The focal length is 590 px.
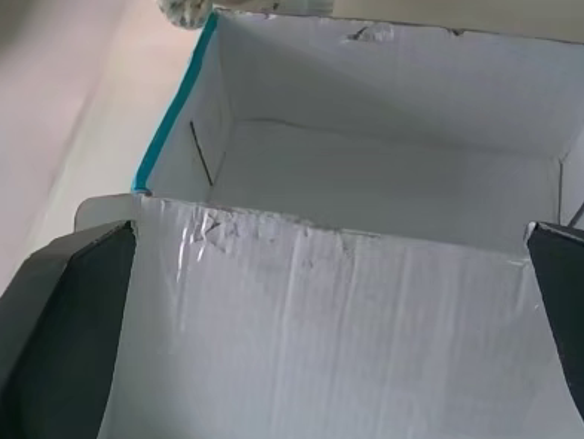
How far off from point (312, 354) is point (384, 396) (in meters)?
0.031

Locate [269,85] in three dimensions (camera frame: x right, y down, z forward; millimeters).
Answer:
(-13, -75, 332)

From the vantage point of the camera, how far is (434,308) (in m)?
0.213

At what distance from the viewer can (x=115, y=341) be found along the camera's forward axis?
9.0 centimetres

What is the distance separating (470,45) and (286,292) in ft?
0.494

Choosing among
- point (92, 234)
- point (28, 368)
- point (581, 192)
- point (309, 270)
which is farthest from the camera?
point (581, 192)

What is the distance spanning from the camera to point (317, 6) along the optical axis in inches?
13.31

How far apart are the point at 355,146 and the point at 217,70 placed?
8.9 cm

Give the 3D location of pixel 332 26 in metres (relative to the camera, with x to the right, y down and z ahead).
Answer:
(0.020, -0.095, 0.290)

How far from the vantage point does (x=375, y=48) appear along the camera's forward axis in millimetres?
294

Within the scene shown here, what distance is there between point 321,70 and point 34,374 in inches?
10.70

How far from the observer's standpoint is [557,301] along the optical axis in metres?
0.094

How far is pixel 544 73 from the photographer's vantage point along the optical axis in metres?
0.280

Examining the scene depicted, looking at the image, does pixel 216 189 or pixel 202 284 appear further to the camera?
pixel 216 189

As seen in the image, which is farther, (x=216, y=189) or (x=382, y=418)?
(x=216, y=189)

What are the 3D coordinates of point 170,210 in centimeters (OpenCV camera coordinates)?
(-4.8, -0.3, 23.0)

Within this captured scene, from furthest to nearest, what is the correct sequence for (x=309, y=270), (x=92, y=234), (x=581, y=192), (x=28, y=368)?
(x=581, y=192), (x=309, y=270), (x=92, y=234), (x=28, y=368)

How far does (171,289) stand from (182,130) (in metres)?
0.087

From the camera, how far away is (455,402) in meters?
0.216

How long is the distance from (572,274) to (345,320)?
13.8 centimetres

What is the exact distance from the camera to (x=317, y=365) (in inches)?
8.95

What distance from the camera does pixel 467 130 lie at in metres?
0.322

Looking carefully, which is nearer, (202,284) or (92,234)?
(92,234)
